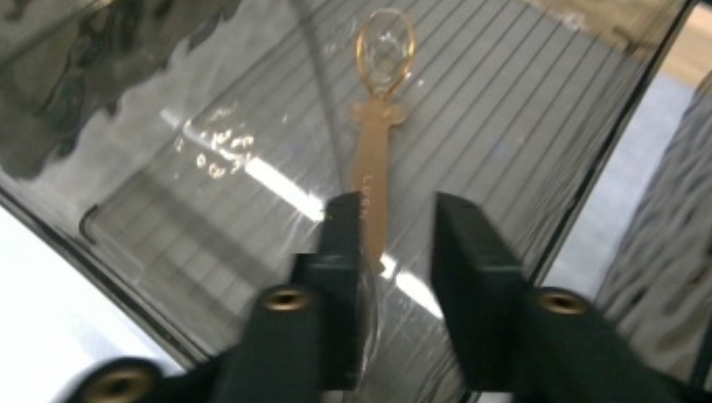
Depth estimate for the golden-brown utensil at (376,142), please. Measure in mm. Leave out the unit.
203
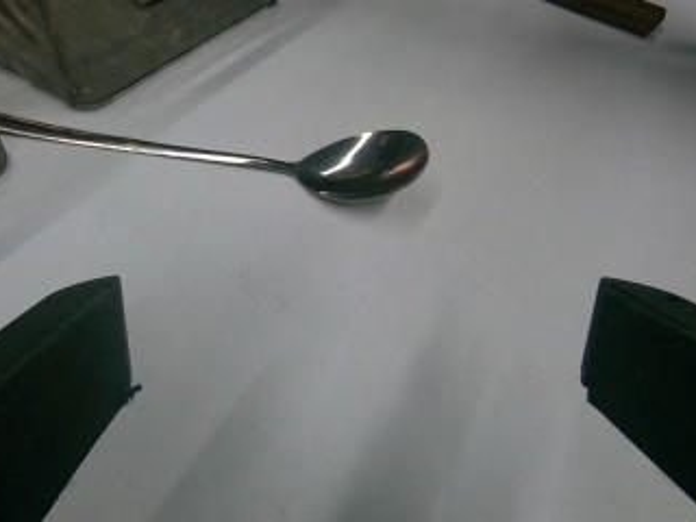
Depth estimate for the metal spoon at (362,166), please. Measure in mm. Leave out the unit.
174
